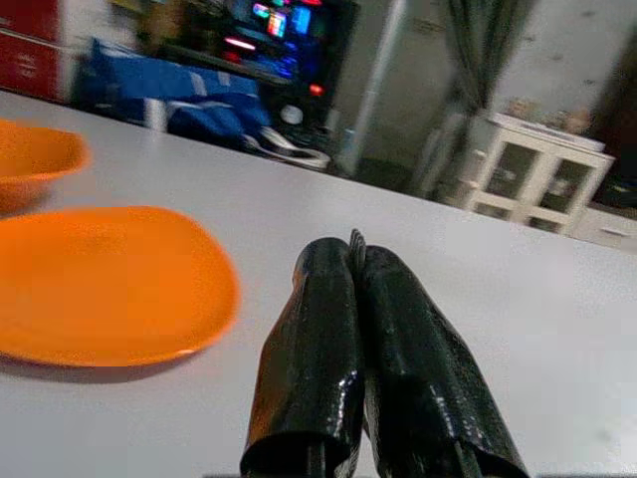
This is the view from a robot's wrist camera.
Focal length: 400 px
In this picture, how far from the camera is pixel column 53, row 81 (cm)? I'd estimate 78.1 centimetres.
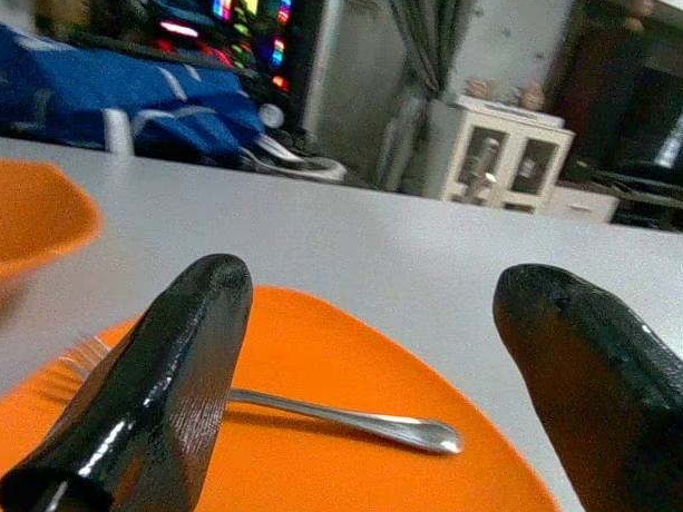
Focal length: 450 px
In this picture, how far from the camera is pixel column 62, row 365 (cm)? I'd estimate 19.8 centimetres.
